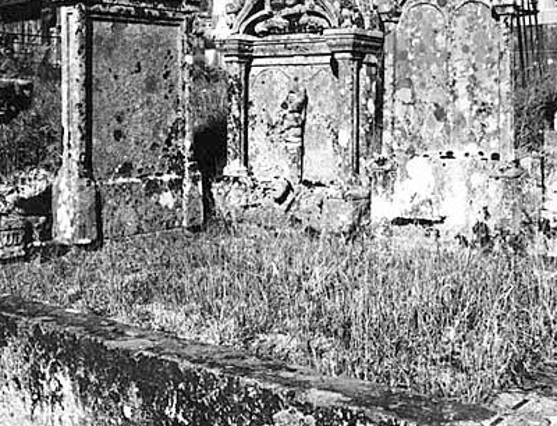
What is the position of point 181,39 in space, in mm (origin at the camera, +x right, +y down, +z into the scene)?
(-827, -1480, 7262)

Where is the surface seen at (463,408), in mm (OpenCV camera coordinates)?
(613, 648, 2897)

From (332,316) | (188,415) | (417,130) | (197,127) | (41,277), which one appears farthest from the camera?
(197,127)

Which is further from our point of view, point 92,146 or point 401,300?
point 92,146

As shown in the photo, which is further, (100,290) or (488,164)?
(488,164)

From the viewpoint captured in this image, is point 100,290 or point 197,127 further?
point 197,127

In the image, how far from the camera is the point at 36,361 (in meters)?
4.04

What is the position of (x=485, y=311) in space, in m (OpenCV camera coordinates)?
(1.04, 0.49, 4.36)

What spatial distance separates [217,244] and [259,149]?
6.81 feet

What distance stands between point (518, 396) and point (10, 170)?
8465 mm

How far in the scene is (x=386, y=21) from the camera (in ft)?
25.8

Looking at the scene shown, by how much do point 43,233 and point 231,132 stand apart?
2966 mm

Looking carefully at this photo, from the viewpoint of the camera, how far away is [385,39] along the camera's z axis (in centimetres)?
797

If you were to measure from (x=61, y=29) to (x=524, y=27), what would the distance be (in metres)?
8.65

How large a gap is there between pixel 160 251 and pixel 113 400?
9.02 ft

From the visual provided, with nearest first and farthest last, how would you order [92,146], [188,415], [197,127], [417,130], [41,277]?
[188,415], [41,277], [92,146], [417,130], [197,127]

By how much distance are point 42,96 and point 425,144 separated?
697 cm

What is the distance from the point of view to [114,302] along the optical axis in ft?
15.9

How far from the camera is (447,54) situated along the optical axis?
7631mm

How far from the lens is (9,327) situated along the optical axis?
4156mm

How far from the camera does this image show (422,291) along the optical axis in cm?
473

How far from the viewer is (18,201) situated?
249 inches

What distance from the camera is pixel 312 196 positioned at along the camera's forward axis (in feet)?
26.5
